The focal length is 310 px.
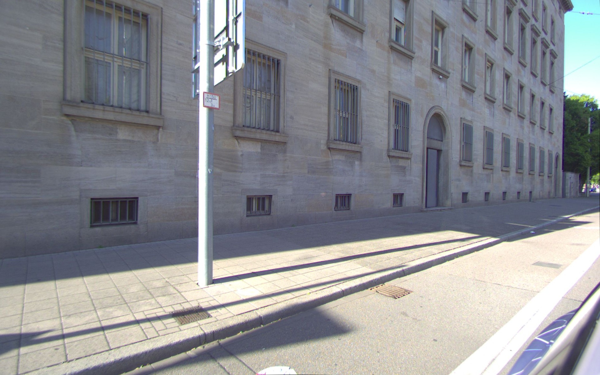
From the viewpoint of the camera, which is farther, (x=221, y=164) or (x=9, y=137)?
(x=221, y=164)

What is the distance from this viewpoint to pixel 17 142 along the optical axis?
5.07 metres

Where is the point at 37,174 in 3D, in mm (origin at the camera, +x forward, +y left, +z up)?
(5251, 4375, 159)

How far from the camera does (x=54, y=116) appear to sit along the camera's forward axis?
5.38 metres

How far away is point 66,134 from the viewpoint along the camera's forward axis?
18.1ft

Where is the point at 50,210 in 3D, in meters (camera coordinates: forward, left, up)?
(5.38, 4.26, -0.45)

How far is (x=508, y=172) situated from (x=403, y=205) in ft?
43.5

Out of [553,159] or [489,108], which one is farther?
[553,159]

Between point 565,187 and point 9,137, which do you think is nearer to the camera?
point 9,137

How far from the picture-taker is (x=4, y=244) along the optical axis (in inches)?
197

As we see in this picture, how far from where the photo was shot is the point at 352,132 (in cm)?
1057

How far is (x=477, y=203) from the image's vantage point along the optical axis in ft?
57.8

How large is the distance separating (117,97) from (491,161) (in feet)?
65.4

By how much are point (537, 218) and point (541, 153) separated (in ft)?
59.6

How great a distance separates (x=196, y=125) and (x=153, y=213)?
2.09 metres

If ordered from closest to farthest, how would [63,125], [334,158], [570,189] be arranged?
[63,125] → [334,158] → [570,189]

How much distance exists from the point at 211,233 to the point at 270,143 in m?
2.75

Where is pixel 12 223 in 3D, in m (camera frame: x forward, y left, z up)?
(5.06, 4.62, -0.62)

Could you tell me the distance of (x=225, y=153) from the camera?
750cm

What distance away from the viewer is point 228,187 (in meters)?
7.57

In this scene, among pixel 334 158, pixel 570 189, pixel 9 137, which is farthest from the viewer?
pixel 570 189

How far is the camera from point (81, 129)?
5646 millimetres

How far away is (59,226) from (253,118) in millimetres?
4804
